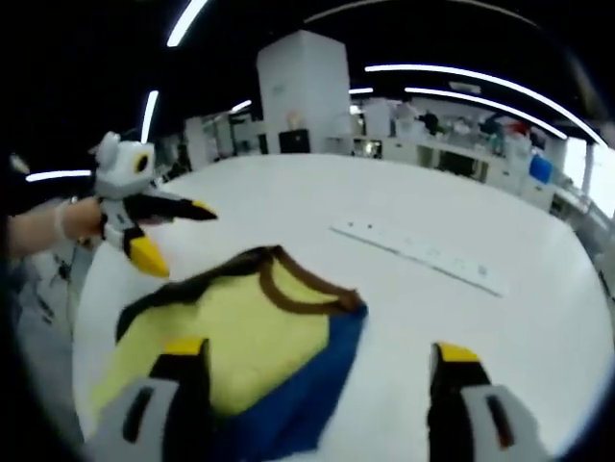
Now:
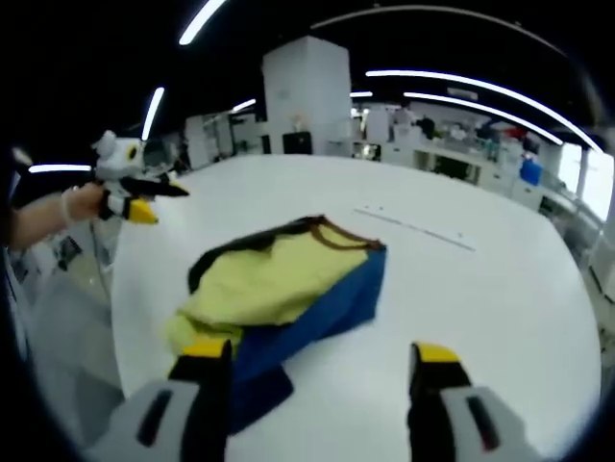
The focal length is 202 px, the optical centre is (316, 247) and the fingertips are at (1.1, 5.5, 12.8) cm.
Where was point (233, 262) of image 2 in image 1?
[152, 325]
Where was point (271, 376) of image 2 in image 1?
out of view
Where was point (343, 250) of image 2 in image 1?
[298, 314]
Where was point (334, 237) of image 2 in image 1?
[291, 284]
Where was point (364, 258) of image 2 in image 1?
[326, 334]
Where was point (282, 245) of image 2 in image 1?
[208, 302]
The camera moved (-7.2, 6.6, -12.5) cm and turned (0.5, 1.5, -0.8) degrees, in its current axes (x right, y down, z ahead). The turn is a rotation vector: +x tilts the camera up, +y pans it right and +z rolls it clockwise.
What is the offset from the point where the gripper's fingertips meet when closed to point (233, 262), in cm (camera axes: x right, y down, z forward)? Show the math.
Same point in image 1: (152, 325)
Lens distortion: too large to triangulate
Estimated depth ≈ 28.0 cm
Right of the camera ≈ -12.2 cm
Down from the camera ≈ 2.1 cm
From the fingertips = (right, down, depth) − fingertips = (-12.2, 2.1, 28.0) − (1.1, 5.5, 12.8) = (-13.3, -3.4, 15.2) cm
Between the fingers? no
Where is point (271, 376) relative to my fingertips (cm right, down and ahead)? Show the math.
Same point in image 1: out of view, so can't triangulate
Estimated depth ≈ 16.4 cm
Right of the camera ≈ -4.4 cm
Down from the camera ≈ 12.5 cm
From the fingertips = (right, down, depth) − fingertips = (-4.4, 12.5, 16.4) − (1.1, 5.5, 12.8) = (-5.5, 7.0, 3.6) cm
Between the fingers? no
